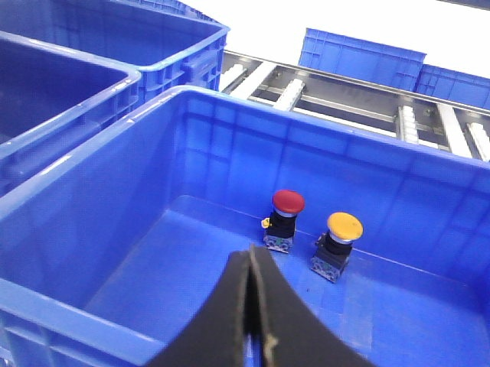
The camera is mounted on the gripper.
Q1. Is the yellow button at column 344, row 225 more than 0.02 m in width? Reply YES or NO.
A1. YES

